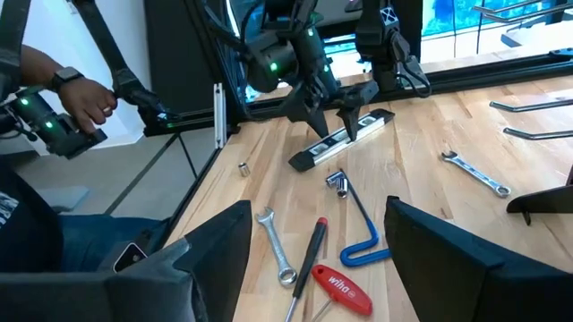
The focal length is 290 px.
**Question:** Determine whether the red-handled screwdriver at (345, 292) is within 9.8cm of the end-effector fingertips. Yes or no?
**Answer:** No.

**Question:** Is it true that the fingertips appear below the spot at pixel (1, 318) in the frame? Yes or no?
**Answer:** No.

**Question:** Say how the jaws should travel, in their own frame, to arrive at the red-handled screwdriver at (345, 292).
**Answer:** Right: 4.4cm; down: 17.4cm; forward: 13.5cm.

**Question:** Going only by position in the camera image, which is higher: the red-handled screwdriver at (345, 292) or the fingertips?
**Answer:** The fingertips.

